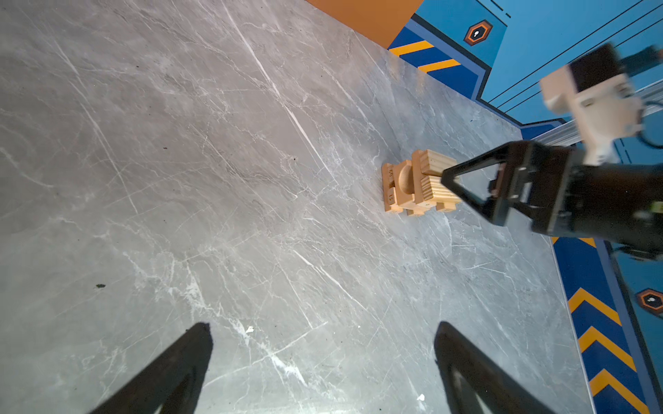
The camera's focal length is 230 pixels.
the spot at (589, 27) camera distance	0.43 m
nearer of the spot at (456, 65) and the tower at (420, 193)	the tower at (420, 193)
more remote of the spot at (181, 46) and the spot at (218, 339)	the spot at (181, 46)
